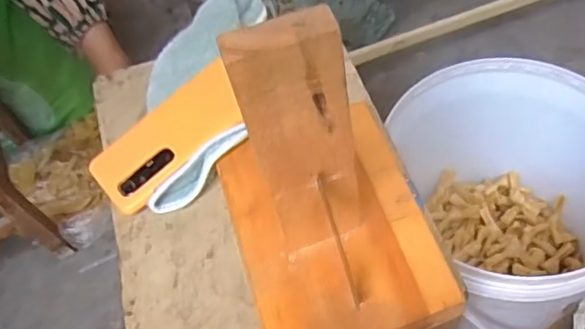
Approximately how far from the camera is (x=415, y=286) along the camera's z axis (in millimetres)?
392

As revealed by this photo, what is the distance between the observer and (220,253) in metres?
0.467

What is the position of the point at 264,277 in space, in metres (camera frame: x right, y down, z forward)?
(-0.020, 0.083, 0.418)

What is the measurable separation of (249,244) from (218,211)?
67 mm

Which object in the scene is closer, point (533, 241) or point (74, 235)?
point (533, 241)

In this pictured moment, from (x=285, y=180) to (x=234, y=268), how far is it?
0.133 m

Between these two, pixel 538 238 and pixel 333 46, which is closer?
pixel 333 46

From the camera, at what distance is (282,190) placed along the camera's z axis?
36.5 centimetres

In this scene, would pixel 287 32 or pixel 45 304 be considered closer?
pixel 287 32

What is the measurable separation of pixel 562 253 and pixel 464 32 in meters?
0.565

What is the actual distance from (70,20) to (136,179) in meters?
0.730

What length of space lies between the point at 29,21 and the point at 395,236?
1014 mm

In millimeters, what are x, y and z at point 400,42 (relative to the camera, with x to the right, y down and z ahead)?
(209, -231, 1093)

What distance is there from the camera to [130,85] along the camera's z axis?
2.011 feet

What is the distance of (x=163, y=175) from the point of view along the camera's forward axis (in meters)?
0.506

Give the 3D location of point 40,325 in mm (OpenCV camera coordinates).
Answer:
(-415, 270, 990)

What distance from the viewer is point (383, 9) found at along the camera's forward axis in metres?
1.233

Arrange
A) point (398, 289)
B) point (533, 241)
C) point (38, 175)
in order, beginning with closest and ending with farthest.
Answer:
point (398, 289) → point (533, 241) → point (38, 175)

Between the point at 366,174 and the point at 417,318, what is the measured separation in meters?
0.128

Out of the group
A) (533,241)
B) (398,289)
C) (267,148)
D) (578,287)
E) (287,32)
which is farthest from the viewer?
(533,241)

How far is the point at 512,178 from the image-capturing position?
32.54 inches

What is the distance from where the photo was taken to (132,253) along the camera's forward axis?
0.482 m

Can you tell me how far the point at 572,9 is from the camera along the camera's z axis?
123.9 cm
